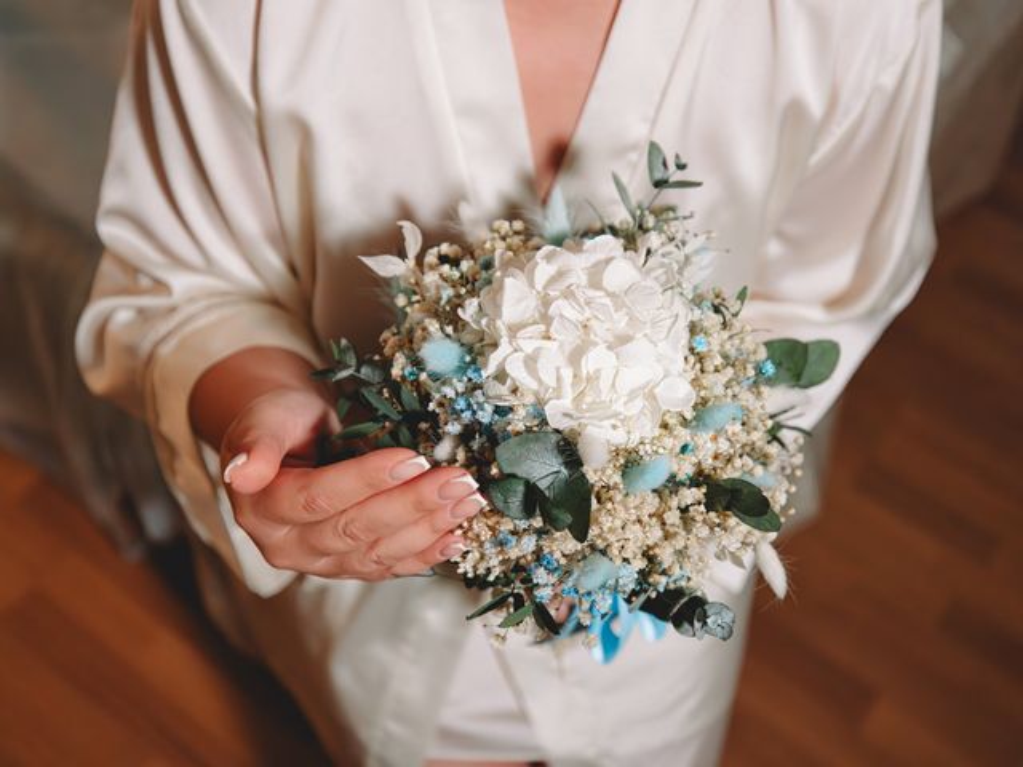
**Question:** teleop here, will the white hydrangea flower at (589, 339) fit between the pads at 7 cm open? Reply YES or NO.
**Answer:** NO

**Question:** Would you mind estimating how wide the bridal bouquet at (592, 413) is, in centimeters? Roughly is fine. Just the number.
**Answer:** 25

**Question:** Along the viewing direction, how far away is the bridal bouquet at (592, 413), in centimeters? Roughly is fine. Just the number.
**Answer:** 77

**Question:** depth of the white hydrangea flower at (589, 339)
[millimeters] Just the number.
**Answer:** 767

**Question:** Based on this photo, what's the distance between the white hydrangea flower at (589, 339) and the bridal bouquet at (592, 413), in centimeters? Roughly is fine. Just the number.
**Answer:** 3

